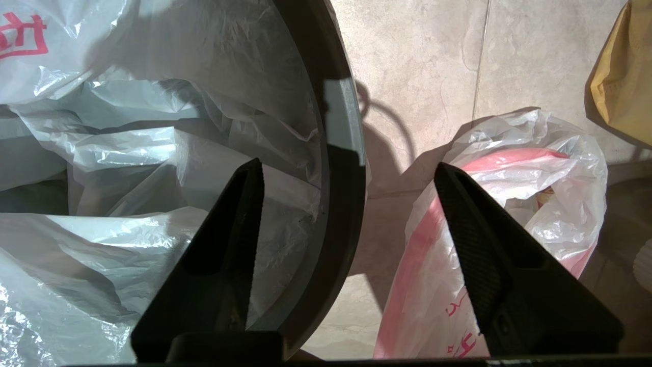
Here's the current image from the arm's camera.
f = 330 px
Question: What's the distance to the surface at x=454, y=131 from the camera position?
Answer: About 438 mm.

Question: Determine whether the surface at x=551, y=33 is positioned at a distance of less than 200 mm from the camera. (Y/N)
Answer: N

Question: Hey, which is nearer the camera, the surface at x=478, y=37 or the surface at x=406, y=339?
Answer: The surface at x=406, y=339.

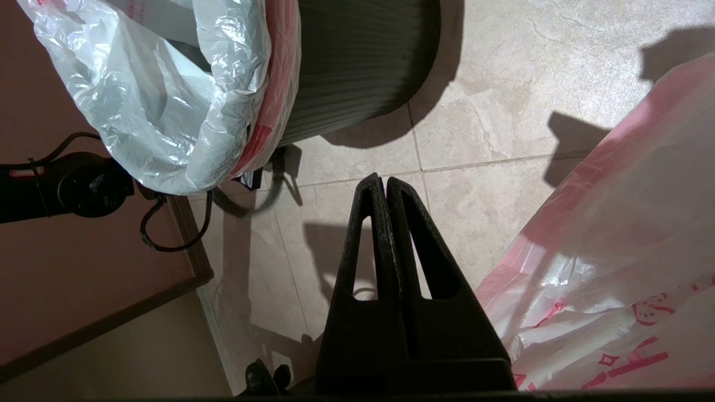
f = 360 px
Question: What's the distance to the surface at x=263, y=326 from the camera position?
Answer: About 794 mm.

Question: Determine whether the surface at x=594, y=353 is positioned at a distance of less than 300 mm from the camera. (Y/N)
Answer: Y

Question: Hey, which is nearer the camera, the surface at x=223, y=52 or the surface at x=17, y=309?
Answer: The surface at x=223, y=52.

